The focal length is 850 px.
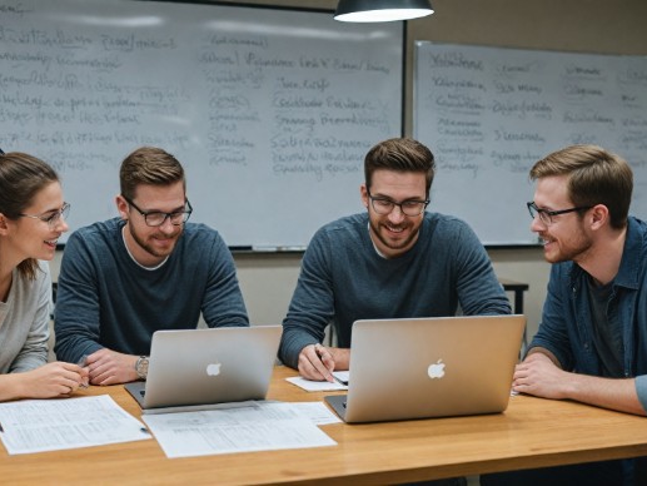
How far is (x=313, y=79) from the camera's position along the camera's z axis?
4.26 m

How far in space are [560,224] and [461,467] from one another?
768 millimetres

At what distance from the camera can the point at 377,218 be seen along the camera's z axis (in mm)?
2456

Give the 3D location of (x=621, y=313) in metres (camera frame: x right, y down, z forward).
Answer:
(0.71, 0.17, 2.03)

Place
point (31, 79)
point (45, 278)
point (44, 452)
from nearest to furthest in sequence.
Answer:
point (44, 452), point (45, 278), point (31, 79)

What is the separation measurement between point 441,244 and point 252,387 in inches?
36.0

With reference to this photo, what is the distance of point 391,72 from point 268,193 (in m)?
0.91

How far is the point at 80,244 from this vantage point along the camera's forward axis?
236 cm

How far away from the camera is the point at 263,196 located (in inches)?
165

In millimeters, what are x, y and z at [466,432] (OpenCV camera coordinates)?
(286, 380, 1706)

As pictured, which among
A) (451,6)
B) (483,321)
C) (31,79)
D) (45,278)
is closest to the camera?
(483,321)

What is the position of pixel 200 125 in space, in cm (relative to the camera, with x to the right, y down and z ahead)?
(-59, -56, 407)

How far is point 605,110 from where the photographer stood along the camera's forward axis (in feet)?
15.8

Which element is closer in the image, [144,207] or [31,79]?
[144,207]

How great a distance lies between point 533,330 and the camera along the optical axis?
4788mm

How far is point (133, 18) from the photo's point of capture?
12.9 feet

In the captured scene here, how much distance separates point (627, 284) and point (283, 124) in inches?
98.2

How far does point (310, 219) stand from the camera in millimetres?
4281

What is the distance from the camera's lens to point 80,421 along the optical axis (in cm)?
167

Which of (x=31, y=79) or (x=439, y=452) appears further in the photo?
(x=31, y=79)

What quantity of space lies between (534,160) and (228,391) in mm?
3294

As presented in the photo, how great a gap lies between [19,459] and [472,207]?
3.47 m

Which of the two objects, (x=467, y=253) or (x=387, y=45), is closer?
(x=467, y=253)
